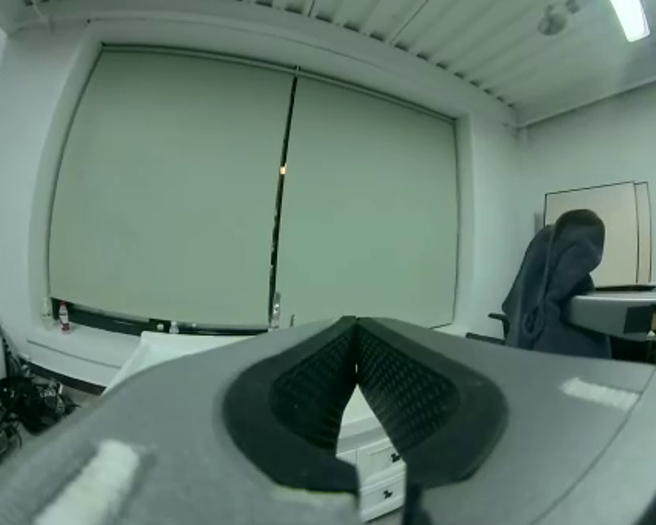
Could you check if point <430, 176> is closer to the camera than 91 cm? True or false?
False
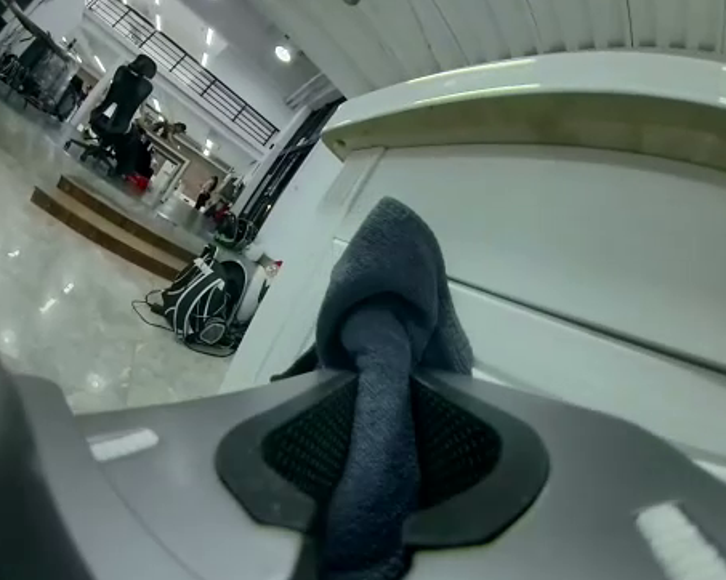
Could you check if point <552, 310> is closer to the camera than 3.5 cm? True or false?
False
